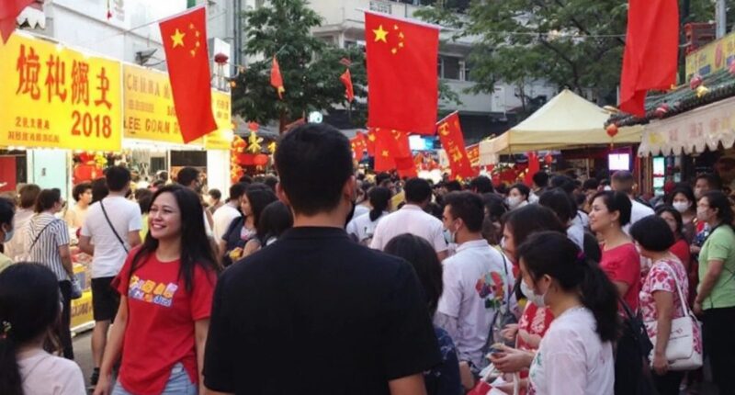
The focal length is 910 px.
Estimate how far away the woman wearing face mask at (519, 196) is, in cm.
1050.8
